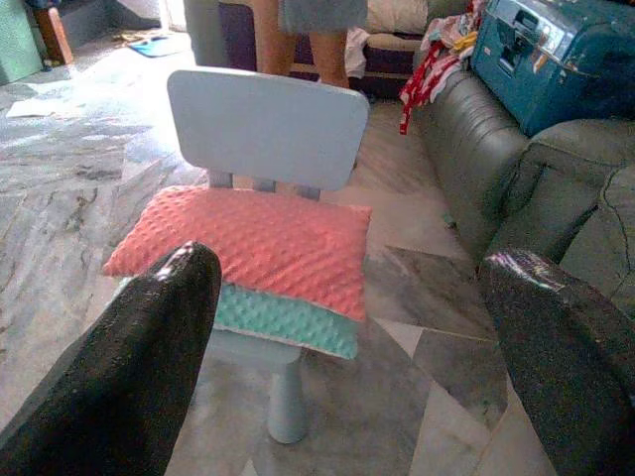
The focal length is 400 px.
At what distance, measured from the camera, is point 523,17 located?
1.089 m

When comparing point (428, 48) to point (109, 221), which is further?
point (428, 48)

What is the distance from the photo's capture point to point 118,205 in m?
1.425

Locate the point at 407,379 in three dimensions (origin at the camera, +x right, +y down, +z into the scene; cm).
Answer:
(21.3, 35.0, 99.7)

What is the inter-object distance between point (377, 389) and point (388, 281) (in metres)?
0.359

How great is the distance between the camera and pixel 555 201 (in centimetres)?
87.2

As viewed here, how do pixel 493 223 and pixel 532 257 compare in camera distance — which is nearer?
pixel 532 257

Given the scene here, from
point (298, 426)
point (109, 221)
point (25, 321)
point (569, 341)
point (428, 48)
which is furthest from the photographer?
point (428, 48)

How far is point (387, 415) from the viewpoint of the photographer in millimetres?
928

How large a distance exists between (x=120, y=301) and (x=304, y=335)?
1.963 ft

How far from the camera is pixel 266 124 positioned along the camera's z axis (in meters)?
0.724

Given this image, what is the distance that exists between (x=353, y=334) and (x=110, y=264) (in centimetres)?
41.5

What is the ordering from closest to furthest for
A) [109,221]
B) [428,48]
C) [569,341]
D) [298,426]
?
[569,341]
[298,426]
[109,221]
[428,48]

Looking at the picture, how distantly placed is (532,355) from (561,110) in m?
1.039

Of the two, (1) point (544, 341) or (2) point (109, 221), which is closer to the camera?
(1) point (544, 341)

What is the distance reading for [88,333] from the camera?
65mm

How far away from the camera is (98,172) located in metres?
1.576

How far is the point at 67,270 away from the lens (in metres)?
1.188

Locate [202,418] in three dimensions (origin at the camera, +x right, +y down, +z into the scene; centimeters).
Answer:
(-26.0, 40.1, 89.2)

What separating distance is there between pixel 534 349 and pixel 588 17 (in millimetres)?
1094

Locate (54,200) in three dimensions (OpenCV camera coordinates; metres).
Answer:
(-0.945, -0.130, 1.426)

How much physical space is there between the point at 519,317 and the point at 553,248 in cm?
91.4

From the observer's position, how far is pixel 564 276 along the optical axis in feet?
0.267
